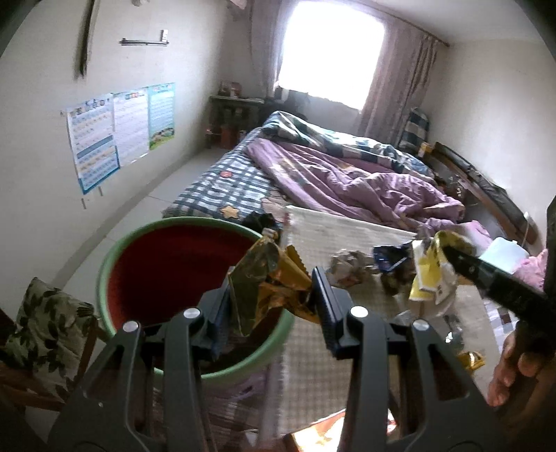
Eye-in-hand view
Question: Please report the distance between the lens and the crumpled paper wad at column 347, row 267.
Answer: Close to 29.5 cm.

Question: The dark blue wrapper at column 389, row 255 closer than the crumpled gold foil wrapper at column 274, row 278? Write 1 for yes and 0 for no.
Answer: 0

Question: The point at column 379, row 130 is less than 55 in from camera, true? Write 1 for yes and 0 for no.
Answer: 0

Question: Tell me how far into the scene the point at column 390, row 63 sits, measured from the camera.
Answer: 188.6 cm or so.

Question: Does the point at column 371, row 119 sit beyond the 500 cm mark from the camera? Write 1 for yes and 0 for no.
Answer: 0

